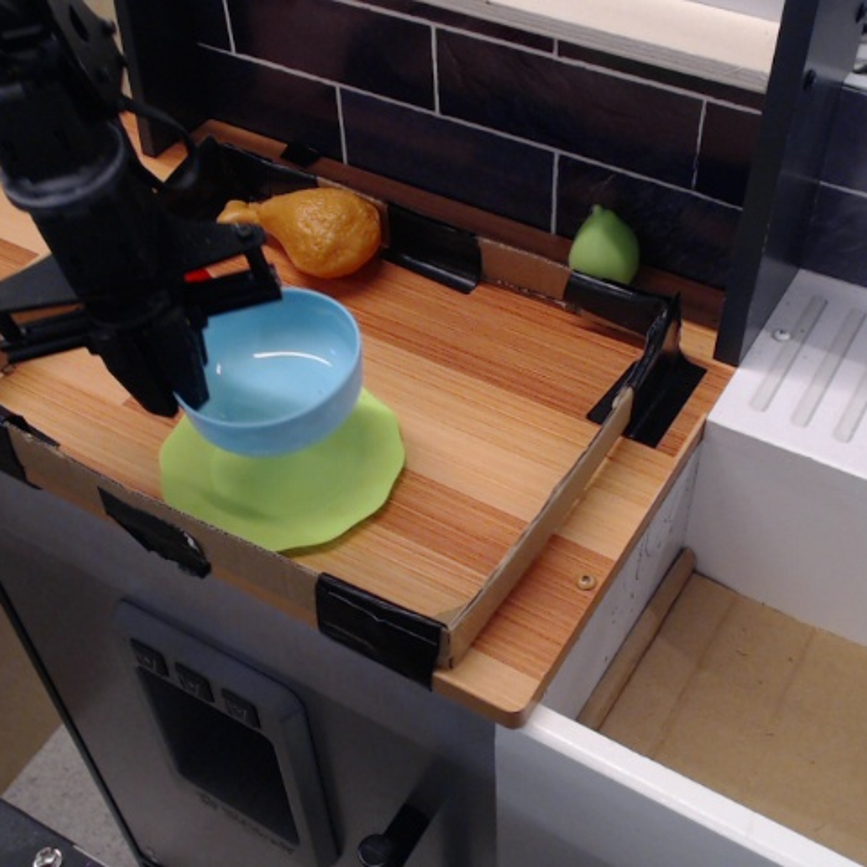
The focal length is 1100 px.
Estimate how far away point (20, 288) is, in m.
0.38
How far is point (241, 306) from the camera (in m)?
0.40
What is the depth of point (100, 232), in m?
0.35
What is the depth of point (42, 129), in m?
0.32
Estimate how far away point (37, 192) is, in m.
0.34
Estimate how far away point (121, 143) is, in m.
0.35
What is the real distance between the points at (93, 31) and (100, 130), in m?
0.03
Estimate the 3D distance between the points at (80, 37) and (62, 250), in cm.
7.0
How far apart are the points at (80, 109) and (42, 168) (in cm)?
2.3
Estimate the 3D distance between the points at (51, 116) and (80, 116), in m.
0.009
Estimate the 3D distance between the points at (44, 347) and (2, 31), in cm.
14.0
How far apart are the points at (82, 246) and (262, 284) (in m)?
0.07
